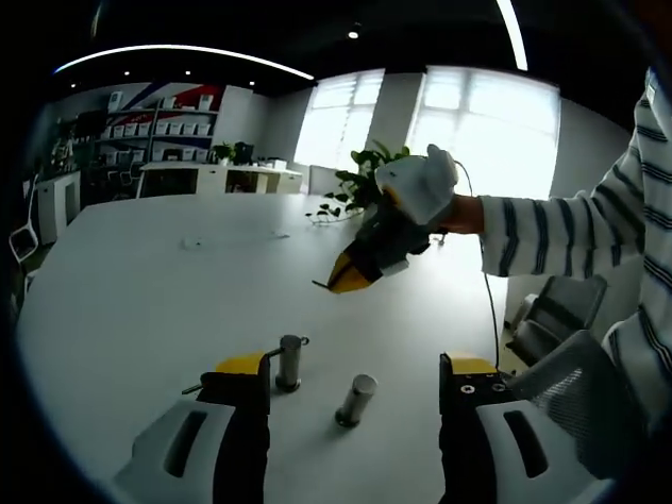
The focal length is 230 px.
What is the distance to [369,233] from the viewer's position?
0.888 ft

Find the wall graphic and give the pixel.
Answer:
(189,94)

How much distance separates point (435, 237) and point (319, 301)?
34.39 inches

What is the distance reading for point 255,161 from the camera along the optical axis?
135.43 inches

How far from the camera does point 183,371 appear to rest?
0.174m

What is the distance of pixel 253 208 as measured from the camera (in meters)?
0.814

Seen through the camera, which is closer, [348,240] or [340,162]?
[348,240]

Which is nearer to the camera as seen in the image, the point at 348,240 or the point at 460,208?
the point at 460,208

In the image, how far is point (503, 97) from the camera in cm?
149.4

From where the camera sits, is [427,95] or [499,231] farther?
[427,95]

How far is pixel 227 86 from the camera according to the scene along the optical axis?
3.590 metres

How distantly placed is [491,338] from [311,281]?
1.224ft

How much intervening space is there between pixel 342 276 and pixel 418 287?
28.5 centimetres

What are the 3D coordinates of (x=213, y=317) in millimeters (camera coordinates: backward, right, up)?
(-266, -169, -87)

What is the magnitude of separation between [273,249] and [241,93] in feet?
17.626

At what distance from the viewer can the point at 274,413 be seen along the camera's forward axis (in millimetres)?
168

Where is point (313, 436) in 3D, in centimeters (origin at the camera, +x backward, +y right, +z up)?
(-15.3, -2.4, -16.6)

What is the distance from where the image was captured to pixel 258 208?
823mm
